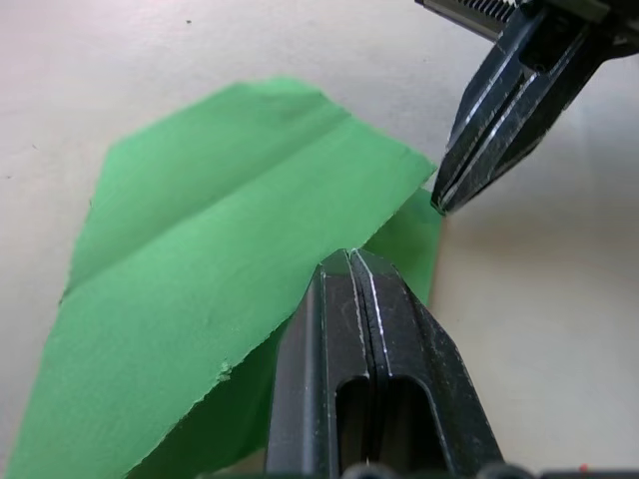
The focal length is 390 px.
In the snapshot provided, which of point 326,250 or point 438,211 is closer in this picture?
point 326,250

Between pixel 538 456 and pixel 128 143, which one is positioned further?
pixel 128 143

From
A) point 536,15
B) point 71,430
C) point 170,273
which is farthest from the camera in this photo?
point 536,15

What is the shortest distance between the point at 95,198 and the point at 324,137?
0.256ft

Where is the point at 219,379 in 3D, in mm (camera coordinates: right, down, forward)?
(-21, 29, 81)

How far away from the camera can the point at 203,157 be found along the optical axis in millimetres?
128

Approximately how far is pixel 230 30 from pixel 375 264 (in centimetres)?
18.3

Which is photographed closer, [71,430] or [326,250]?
[71,430]

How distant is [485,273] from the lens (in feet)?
0.45

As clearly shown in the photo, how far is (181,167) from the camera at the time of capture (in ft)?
0.41

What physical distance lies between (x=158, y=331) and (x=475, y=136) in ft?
0.35

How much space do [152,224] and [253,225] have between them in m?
0.03

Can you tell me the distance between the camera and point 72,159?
0.473 ft

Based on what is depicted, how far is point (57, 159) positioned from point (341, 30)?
0.16 m

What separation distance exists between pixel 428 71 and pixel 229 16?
113 millimetres

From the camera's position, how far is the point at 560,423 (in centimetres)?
11.7

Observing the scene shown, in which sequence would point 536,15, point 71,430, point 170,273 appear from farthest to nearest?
point 536,15 → point 170,273 → point 71,430

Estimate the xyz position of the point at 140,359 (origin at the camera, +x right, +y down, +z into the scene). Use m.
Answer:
(-0.038, 0.026, 0.083)

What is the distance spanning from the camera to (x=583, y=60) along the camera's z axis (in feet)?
0.37

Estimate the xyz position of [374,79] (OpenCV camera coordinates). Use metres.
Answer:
(0.028, -0.081, 0.198)

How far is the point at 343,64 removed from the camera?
0.20 m

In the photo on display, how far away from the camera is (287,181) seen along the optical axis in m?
0.12

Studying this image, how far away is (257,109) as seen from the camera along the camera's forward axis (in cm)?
14.6
